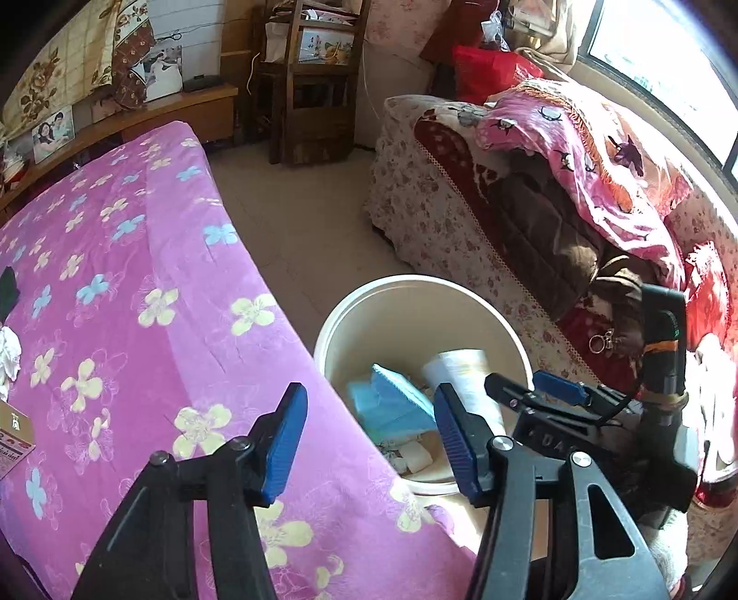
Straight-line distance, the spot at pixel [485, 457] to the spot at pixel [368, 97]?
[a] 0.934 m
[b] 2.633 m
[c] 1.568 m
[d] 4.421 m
[c] 1.568 m
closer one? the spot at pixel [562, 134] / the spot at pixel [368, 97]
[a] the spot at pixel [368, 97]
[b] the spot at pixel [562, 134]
[b] the spot at pixel [562, 134]
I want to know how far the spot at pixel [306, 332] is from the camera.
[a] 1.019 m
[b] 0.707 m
[b] 0.707 m
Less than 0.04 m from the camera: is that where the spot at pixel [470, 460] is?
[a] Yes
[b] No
[b] No
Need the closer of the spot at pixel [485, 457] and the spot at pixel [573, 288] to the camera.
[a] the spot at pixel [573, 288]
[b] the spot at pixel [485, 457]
[b] the spot at pixel [485, 457]
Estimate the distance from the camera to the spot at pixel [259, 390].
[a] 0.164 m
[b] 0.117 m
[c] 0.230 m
[a] 0.164 m
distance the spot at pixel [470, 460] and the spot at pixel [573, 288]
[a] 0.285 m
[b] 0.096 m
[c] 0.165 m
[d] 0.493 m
[d] 0.493 m
